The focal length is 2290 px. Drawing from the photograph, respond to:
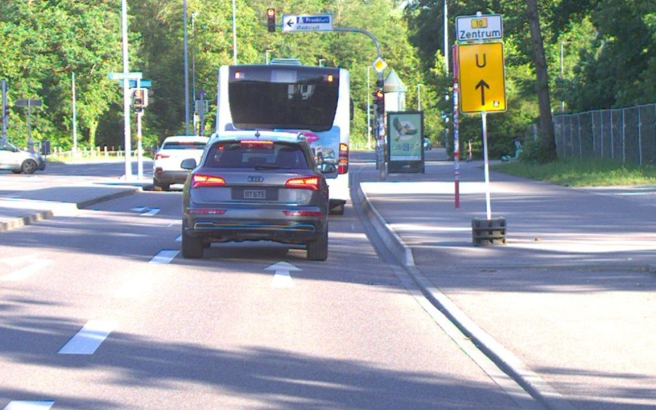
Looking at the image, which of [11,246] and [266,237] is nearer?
[266,237]

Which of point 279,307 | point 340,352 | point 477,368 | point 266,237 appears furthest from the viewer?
point 266,237

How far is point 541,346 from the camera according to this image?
1759 cm

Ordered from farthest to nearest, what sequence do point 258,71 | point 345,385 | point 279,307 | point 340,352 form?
point 258,71, point 279,307, point 340,352, point 345,385

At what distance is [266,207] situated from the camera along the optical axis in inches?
1120

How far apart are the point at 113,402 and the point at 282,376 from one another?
194 cm

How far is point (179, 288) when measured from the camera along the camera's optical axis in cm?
2416

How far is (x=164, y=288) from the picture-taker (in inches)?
943

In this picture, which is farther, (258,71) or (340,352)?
(258,71)

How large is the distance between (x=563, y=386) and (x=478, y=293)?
892cm

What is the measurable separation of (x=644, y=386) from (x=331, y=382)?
209 cm

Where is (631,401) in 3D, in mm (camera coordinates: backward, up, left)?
(-13817, -1172, -1820)

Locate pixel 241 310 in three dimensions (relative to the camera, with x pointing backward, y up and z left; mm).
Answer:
(-21378, -979, 808)

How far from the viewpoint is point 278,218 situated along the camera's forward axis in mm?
28386

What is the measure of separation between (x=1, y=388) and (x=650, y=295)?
361 inches

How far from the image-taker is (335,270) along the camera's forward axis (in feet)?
91.8

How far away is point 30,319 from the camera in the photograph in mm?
19743

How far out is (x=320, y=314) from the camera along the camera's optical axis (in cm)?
2112

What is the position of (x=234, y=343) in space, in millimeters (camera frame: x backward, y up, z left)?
(-18028, -1078, 733)

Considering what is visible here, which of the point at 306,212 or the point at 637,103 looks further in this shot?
the point at 637,103

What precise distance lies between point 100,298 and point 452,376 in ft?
25.0

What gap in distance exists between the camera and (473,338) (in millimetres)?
18772

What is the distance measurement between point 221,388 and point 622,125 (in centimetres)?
6524
